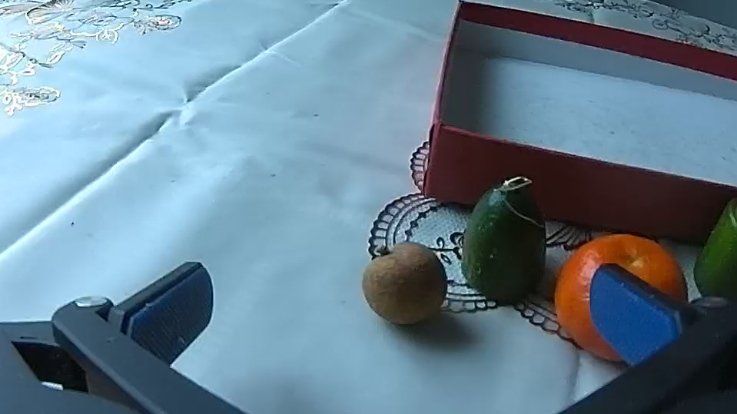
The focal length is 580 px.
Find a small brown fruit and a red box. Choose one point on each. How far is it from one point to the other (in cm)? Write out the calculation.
Small brown fruit: pixel (407, 280), depth ≈ 17.3 cm
Red box: pixel (629, 131), depth ≈ 31.1 cm
Gap across the image ≈ 13.6 cm
Depth gap = 31.1 − 17.3 = 13.8 cm
Straight-line distance = √(gap across the image² + depth gap²) = √(13.6² + 13.8²) = 19.4 cm
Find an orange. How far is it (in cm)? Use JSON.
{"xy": [642, 256], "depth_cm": 17.3}
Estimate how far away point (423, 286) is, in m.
0.174
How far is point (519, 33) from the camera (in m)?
0.380
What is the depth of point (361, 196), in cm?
23.6
